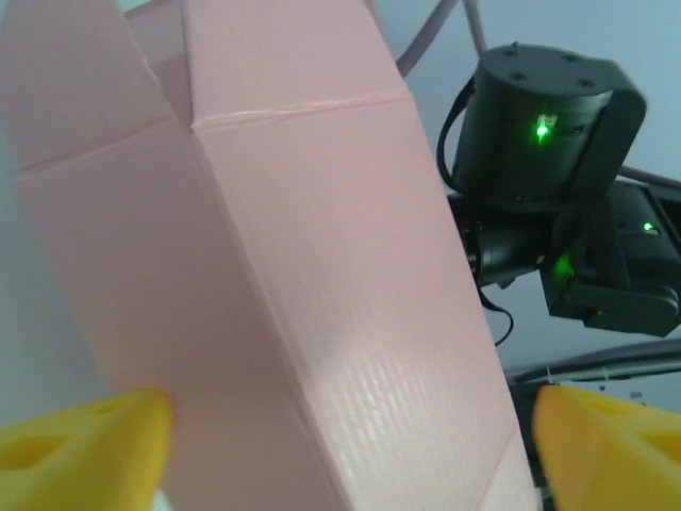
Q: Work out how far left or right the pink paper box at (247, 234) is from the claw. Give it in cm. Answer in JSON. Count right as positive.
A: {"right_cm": -2.0}
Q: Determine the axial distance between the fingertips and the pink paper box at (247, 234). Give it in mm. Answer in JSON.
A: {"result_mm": 9}
